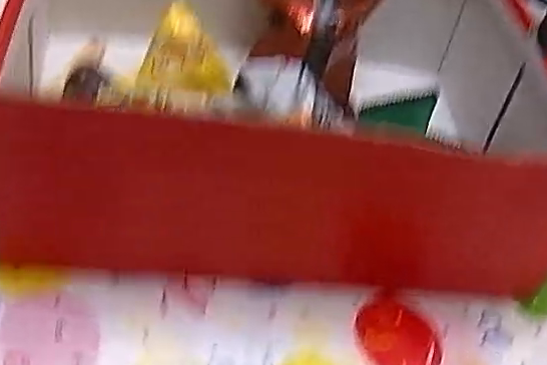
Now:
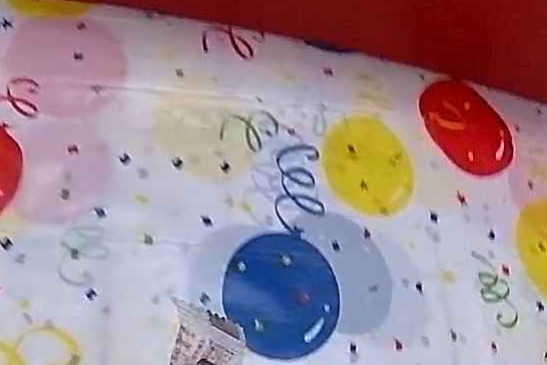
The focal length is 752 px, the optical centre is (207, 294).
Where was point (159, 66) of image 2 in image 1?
[128, 331]
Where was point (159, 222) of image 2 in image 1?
out of view
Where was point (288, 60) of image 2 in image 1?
[236, 310]
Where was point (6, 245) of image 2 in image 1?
out of view
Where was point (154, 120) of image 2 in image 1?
out of view
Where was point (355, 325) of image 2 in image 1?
out of view
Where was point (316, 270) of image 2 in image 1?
out of view
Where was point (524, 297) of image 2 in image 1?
out of view
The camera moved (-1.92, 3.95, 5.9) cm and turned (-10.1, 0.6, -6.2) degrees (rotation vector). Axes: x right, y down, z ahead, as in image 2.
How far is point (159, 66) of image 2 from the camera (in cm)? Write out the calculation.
Match in image 1: (128, 331)
Lens distortion: too large to triangulate
Estimated depth ≈ 27.5 cm
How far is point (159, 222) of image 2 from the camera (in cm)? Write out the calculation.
Match in image 1: out of view, so can't triangulate
Estimated depth ≈ 24.3 cm
